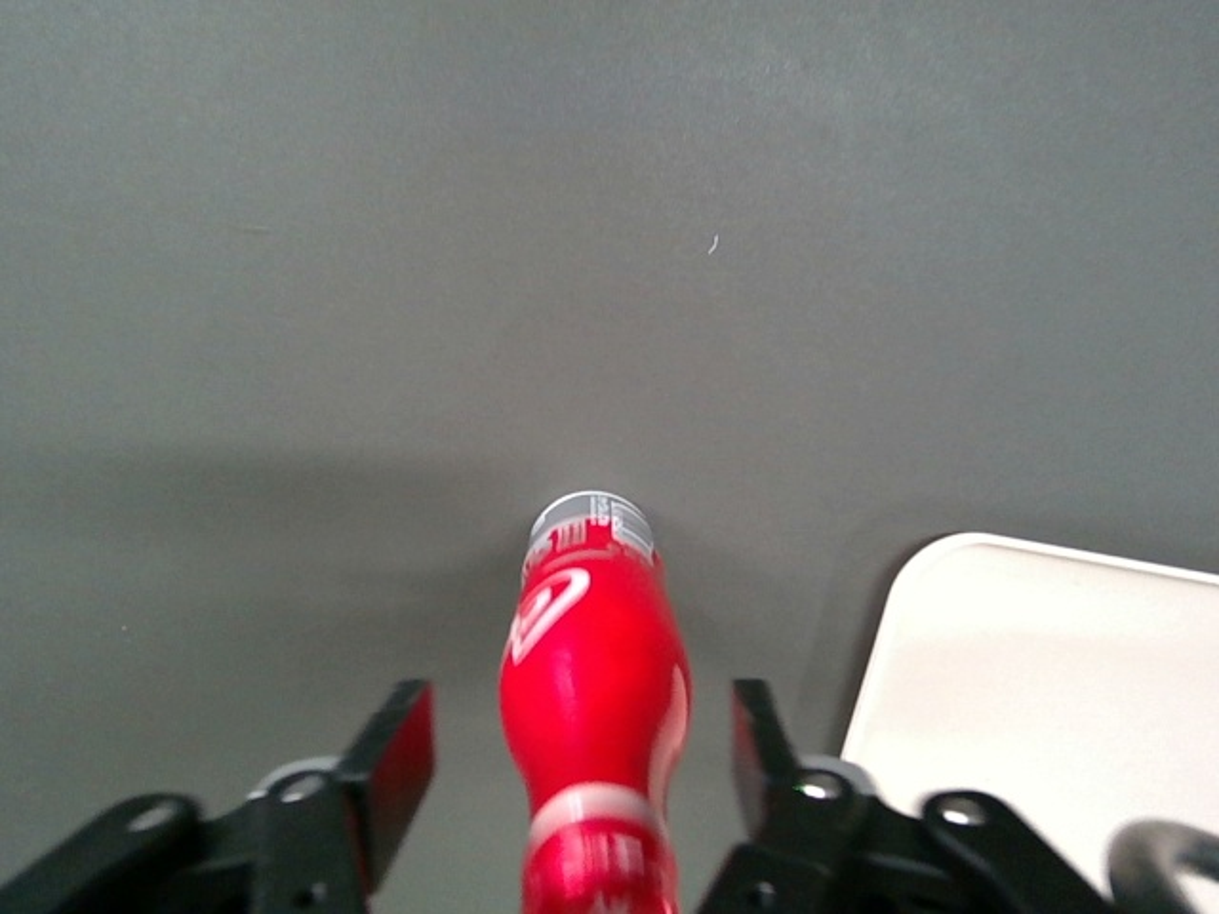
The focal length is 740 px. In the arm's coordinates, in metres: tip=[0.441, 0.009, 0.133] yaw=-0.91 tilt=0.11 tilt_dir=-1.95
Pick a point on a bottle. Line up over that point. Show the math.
Bottle: pixel (591, 667)
Spot straight below the gripper: (572, 710)
Offset right in the image ≈ 0.005 m
Offset up in the image ≈ 0.014 m
Image right, in the arm's axes = (cos(yaw), sin(yaw)) = (cos(-0.91), sin(-0.91)) = (0.614, -0.790)
Image up, in the arm's axes = (-sin(yaw), cos(yaw)) = (0.790, 0.614)
Move = offset right · image right + offset up · image up = 0.005 · (0.614, -0.790) + 0.014 · (0.790, 0.614) = (0.014, 0.005) m
Target = tip + move = (0.441, 0.009) + (0.014, 0.005) = (0.455, 0.014) m
Distance to move = √(0.014² + 0.005²) = 0.015 m
Lined up already (within 0.02 m)? 0.015 < 0.02, so yes
